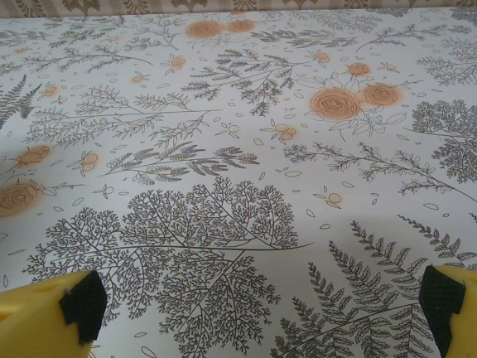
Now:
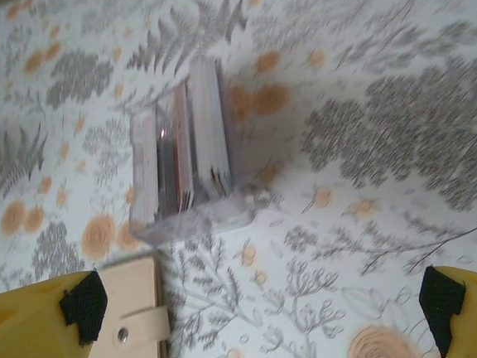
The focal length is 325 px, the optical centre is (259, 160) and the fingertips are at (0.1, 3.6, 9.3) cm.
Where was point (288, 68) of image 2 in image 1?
[55, 165]
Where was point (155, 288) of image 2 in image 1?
out of view
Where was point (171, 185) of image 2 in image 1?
out of view
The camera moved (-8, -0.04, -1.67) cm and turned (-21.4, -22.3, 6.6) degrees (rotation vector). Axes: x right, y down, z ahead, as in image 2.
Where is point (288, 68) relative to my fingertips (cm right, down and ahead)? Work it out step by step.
Match in image 1: (55, 165)
Lens distortion: small
Corrected for the turn = (55, 165) rotated by (21.4, 22.3, -6.6) degrees = (193, 61)
Shift in x = 193 - 288 = -95 px
Pixels from centre = 193 - 259 = -66 px
Depth = (focal length · move right - pixels from centre · move ahead) / shift = (325 · (-8) - (-66) · (-1.67)) / (-95) = (-2600 - 110.22) / (-95) = -2710.22 / (-95) = 28.5 cm
Right of the camera = (x - centre x) · depth / focal length = (288 - 259) · 28.5 / 325 = 2.5 cm
Down from the camera = (y - centre y) · depth / focal length = (68 - 160) · 28.5 / 325 = -8.1 cm
From the fingertips = (right, down, depth) - fingertips = (2.5, -8.1, 28.5) - (0.1, 3.6, 9.3) = (2.4, -11.7, 19.2) cm
Would closing now pinch that exact spot? no
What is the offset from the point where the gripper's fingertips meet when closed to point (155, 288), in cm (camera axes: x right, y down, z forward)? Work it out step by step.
Match in image 1: out of view, so can't triangulate
Depth ≈ 24.7 cm
Right of the camera = (x - centre x) · depth / focal length = (155 - 259) · 24.7 / 325 = -7.9 cm
Down from the camera = (y - centre y) · depth / focal length = (288 - 160) · 24.7 / 325 = 9.7 cm
From the fingertips = (right, down, depth) - fingertips = (-7.9, 9.7, 24.7) - (0.1, 3.6, 9.3) = (-8.0, 6.1, 15.4) cm
Would closing now pinch that exact spot? no
